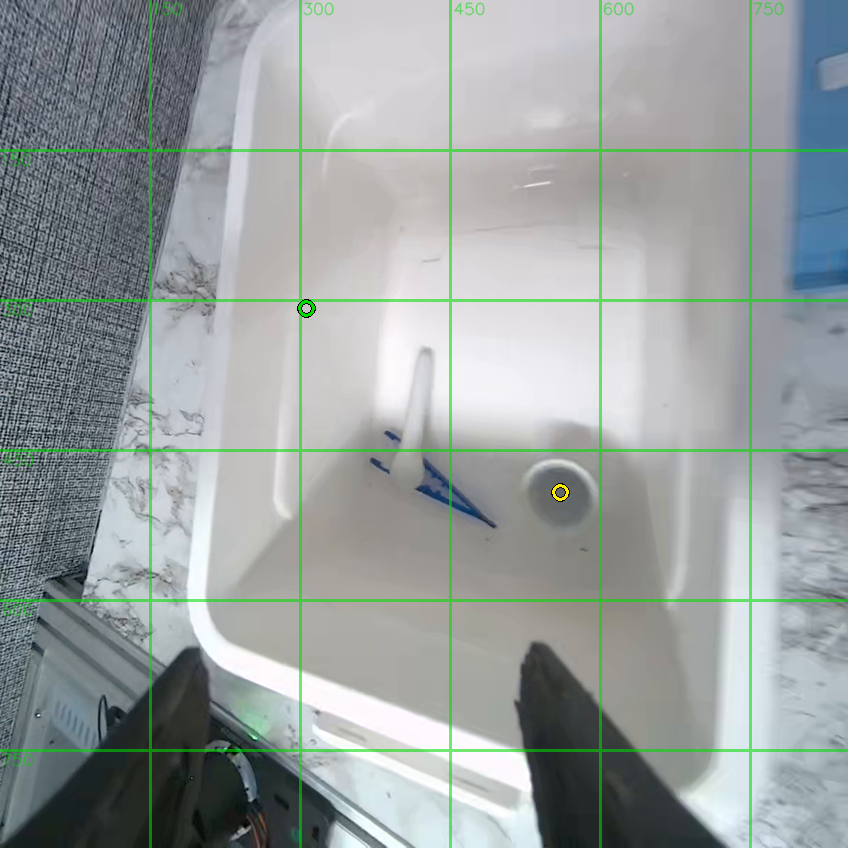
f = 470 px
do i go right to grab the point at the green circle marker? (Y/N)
N.

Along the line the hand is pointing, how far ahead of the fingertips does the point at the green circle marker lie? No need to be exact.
Approximately 23 cm.

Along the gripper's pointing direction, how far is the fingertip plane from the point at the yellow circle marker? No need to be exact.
Approximately 21 cm.

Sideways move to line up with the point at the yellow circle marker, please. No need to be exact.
Right 15 cm.

